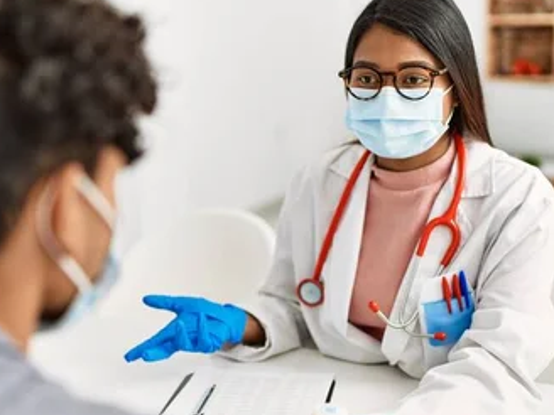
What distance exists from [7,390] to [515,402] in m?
0.87

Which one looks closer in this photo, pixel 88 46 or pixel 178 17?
pixel 88 46

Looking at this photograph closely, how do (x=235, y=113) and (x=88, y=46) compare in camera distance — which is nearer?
(x=88, y=46)

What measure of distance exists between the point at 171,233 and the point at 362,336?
0.68 metres

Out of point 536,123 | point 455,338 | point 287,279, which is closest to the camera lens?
point 455,338

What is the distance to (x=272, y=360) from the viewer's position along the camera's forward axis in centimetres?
160

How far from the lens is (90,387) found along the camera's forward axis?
1.49 metres

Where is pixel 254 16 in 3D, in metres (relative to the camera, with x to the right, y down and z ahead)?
(-0.11, -0.95, 4.77)

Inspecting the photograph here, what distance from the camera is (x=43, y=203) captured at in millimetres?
666

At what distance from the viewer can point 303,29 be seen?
5.29m

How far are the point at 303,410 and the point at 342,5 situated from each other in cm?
455

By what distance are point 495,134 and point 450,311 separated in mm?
3900

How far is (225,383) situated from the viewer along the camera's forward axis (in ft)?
4.76

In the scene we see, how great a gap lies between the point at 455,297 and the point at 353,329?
0.63 ft

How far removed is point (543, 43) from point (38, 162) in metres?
5.43

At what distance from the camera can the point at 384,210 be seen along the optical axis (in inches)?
63.0

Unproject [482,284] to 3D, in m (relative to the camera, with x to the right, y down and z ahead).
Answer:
(0.31, 0.12, 1.46)

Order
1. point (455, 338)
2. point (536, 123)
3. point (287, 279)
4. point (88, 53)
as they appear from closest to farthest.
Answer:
point (88, 53) → point (455, 338) → point (287, 279) → point (536, 123)

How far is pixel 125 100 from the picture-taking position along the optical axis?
72 centimetres

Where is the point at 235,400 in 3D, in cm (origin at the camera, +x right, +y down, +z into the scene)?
(-6, 28, 137)

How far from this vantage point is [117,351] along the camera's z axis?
5.33 ft

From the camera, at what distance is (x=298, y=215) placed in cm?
170

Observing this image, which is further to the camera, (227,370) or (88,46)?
(227,370)
